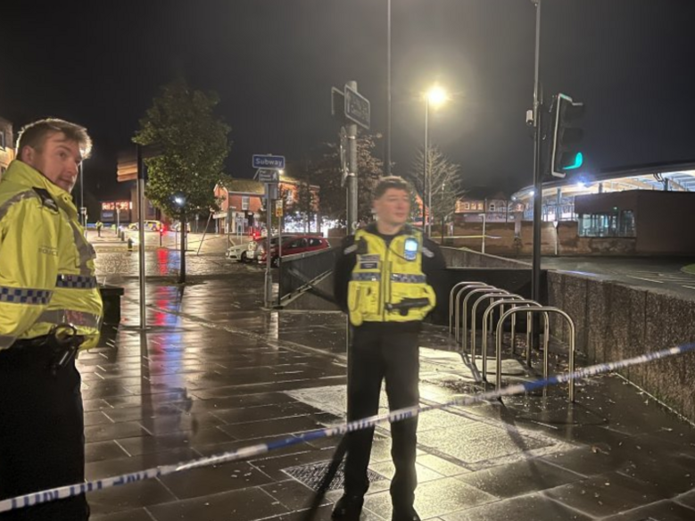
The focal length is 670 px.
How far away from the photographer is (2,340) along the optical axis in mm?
2530

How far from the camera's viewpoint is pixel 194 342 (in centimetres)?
1034

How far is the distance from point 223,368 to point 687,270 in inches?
1065

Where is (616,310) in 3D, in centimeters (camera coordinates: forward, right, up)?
(813, 333, -61)

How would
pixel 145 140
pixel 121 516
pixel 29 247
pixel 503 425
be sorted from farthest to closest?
1. pixel 145 140
2. pixel 503 425
3. pixel 121 516
4. pixel 29 247

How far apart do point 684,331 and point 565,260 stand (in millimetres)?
31984

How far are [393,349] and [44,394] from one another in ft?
6.42

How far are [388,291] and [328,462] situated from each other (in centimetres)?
167

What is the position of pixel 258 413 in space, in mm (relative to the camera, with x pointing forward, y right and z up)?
(6305, -832, -1432)

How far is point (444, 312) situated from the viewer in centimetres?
1294

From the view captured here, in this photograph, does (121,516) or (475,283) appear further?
(475,283)

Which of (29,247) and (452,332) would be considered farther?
(452,332)

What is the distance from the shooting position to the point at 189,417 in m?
6.15

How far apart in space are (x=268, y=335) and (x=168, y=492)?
22.1 ft

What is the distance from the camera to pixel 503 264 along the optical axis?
18.3m

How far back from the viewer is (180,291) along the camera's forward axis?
1898cm

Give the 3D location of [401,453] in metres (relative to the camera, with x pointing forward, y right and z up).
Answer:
(3.98, 0.33, -1.15)

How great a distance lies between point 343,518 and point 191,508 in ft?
3.04

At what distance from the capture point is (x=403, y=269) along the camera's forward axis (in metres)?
4.06

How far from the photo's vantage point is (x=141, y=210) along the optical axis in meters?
11.8

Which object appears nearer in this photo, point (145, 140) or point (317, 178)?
point (145, 140)

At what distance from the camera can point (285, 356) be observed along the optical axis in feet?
30.4

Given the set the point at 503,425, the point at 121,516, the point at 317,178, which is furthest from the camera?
the point at 317,178
